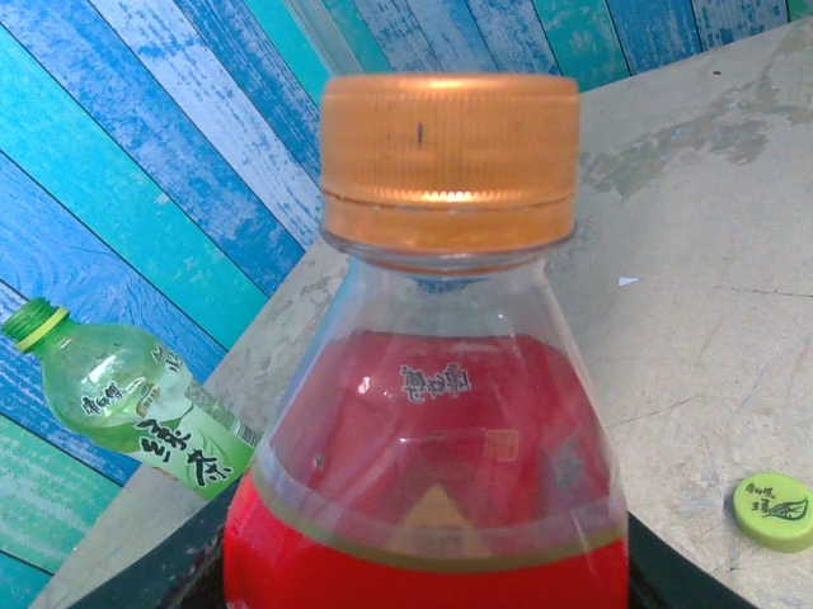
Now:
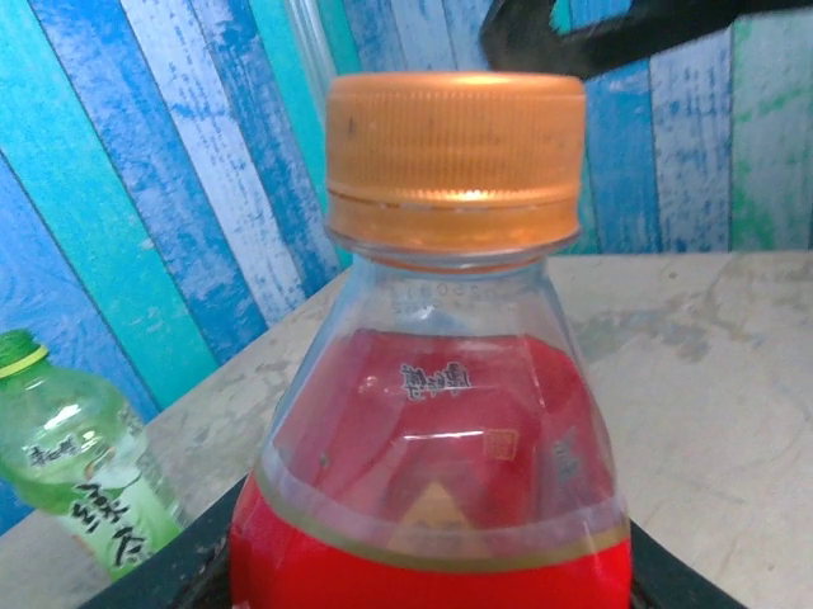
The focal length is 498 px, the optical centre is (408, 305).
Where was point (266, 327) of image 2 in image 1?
[303, 251]
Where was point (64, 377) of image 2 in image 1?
[95, 332]
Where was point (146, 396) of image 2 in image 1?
[210, 341]
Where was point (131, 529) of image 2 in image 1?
[201, 452]
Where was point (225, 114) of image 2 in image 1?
[194, 43]
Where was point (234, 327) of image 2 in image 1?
[272, 259]
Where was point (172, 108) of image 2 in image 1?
[138, 52]
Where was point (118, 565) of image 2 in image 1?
[202, 484]
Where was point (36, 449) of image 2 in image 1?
[86, 399]
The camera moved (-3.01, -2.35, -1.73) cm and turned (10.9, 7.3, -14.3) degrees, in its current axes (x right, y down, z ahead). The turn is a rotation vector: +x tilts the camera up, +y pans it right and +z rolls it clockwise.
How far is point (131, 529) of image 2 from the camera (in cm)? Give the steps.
Match in image 1: (201, 452)
Lens distortion: small
Corrected for the turn = (201, 452) rotated by (-10.9, -7.3, 14.3) degrees = (56, 502)
Parallax in x = 56 - 131 = -75 px
Pixels from centre = 56 - 408 = -352 px
Depth = (focal length * move right - pixels from centre * move ahead) / parallax = (498 * (-3.01) - (-352) * (-1.73)) / (-75) = (-1498.98 - 608.96) / (-75) = -2107.94 / (-75) = 28.1 cm
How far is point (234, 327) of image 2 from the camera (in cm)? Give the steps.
Match in image 1: (272, 259)
Lens distortion: small
Corrected for the turn = (272, 259) rotated by (-10.9, -7.3, 14.3) degrees = (207, 312)
Parallax in x = 207 - 234 = -27 px
Pixels from centre = 207 - 408 = -201 px
Depth = (focal length * move right - pixels from centre * move ahead) / parallax = (498 * (-3.01) - (-201) * (-1.73)) / (-27) = (-1498.98 - 347.73) / (-27) = -1846.71 / (-27) = 68.4 cm
